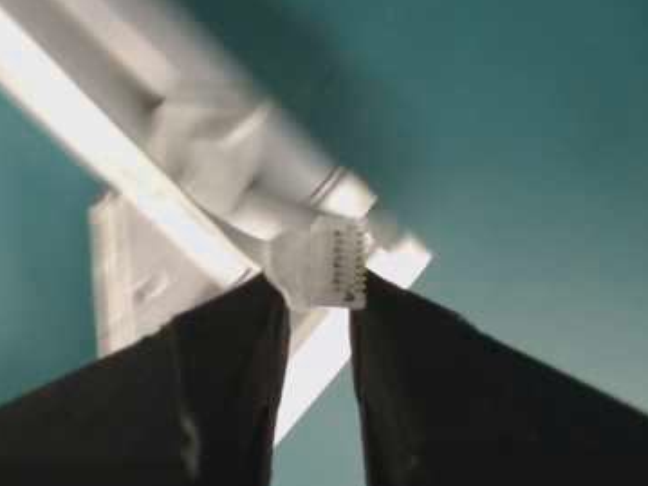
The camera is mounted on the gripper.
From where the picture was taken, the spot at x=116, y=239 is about 23.5 centimetres away.
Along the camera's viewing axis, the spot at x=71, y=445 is 8.4 centimetres out.
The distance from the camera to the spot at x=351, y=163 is 27.6 centimetres.
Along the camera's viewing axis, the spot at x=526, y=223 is 29.5 centimetres out.
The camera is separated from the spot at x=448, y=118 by 28.3 centimetres.
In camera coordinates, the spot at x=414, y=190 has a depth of 28.3 centimetres.
